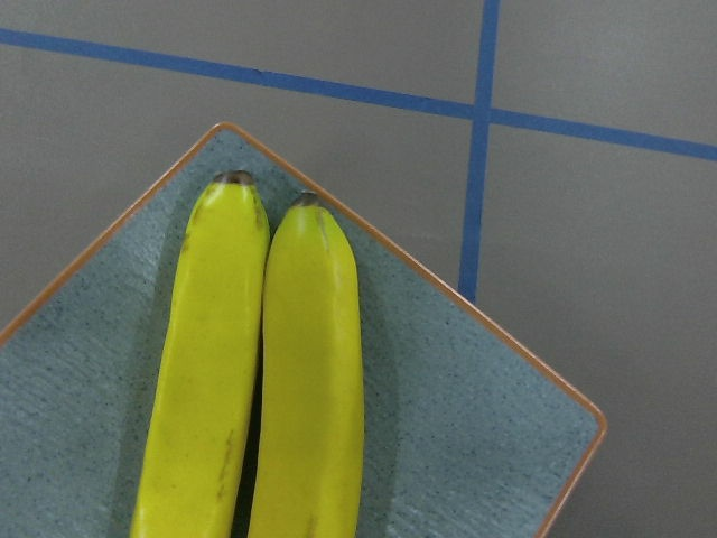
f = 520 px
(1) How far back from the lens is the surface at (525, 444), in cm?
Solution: 20.8
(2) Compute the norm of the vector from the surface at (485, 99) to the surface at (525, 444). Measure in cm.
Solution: 20.5
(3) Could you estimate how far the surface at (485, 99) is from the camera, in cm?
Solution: 31.6
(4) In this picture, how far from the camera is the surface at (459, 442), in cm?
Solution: 21.2
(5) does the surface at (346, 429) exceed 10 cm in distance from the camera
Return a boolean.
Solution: True
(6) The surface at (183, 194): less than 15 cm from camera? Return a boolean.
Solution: False
